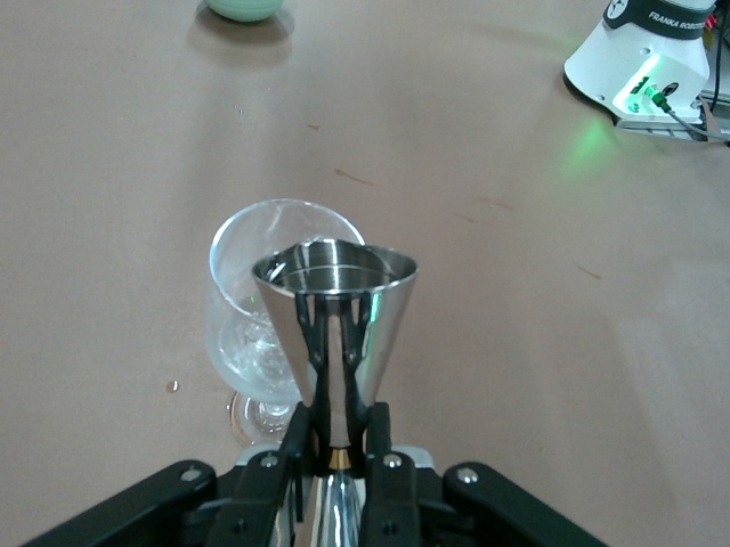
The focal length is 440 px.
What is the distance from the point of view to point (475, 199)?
1.646 ft

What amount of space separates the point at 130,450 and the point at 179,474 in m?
0.23

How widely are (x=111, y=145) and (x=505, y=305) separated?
1.393 ft

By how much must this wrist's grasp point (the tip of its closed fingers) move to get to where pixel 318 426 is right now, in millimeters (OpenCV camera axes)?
(-5, -18, -32)

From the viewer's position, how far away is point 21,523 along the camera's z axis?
0.871ft

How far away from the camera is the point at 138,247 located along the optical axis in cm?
38.5

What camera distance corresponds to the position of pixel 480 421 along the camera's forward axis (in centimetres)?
35.8

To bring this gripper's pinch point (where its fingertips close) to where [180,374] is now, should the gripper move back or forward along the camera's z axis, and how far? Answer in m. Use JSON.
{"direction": "forward", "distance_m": 0.168}

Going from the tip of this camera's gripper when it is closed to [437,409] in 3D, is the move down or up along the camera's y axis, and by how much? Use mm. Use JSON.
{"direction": "down", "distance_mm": 43}

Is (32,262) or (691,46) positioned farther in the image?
(691,46)

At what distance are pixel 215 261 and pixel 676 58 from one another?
27.99 inches

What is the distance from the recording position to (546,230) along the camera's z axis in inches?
19.55

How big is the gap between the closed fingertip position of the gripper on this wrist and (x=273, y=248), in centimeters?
8.4

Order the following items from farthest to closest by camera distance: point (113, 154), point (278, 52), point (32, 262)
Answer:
point (278, 52), point (113, 154), point (32, 262)

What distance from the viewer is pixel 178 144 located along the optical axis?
46.2 centimetres

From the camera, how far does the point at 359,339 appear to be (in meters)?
0.11

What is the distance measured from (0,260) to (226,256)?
296 millimetres

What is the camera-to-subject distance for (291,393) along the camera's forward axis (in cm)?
22.4

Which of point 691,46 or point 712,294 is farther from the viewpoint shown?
point 691,46

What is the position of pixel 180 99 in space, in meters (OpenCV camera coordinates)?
(-0.214, -0.204, 0.500)

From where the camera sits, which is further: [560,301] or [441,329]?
[560,301]

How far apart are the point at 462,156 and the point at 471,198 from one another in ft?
0.23

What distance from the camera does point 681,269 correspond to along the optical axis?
0.50 m

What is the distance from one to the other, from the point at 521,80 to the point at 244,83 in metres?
0.41

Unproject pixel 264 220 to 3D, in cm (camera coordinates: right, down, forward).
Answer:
(-4.4, -2.4, 18.5)

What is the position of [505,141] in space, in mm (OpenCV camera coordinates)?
(179, -179, 575)

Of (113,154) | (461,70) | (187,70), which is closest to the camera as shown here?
(113,154)
